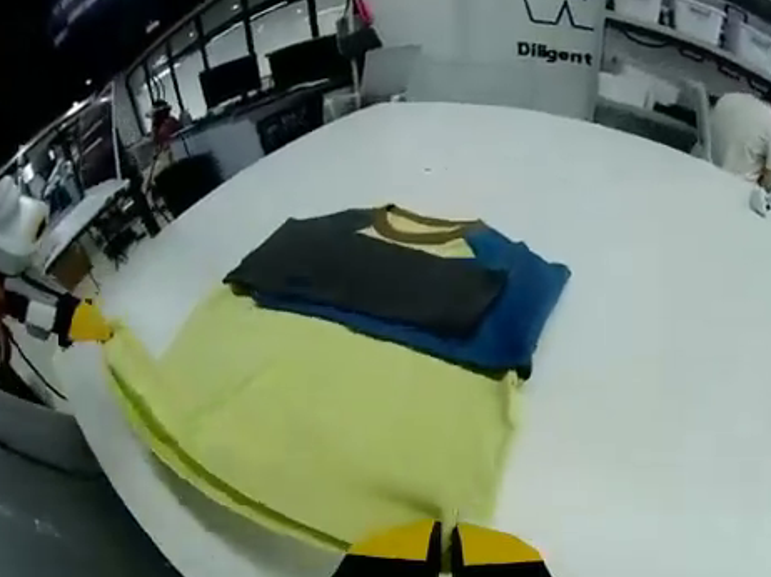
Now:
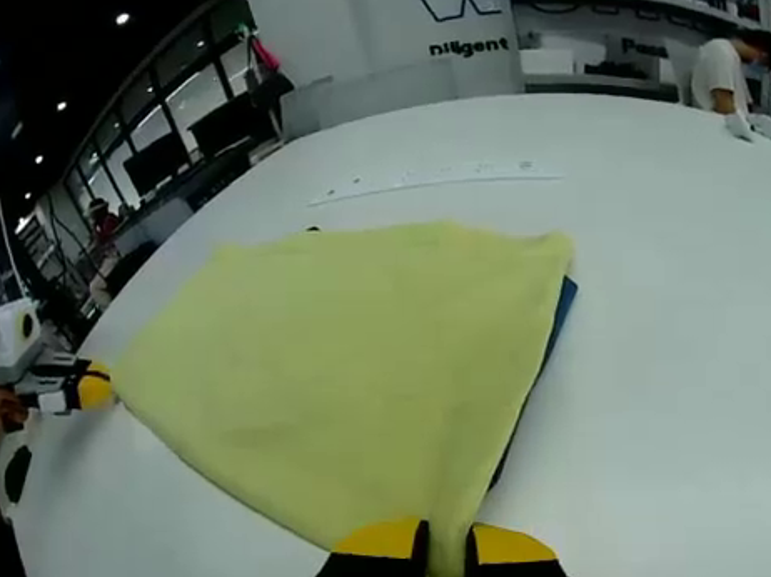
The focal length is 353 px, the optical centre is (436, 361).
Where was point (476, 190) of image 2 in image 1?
[530, 199]
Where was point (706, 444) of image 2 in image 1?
[620, 362]
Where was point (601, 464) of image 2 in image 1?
[563, 352]
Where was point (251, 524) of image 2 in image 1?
[368, 345]
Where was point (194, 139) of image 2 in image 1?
[269, 66]
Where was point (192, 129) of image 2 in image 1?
[270, 56]
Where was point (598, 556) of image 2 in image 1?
[553, 388]
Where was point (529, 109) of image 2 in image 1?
[589, 138]
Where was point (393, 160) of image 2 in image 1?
[473, 155]
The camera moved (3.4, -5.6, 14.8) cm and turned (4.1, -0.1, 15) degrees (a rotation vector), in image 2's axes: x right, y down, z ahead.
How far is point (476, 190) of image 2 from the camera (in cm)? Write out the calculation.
In image 1: (530, 199)
Lens distortion: too large to triangulate
Estimated depth ~ 30.1 cm
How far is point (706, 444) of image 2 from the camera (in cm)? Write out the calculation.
In image 1: (620, 362)
Lens distortion: too large to triangulate
Estimated depth ~ 11.6 cm
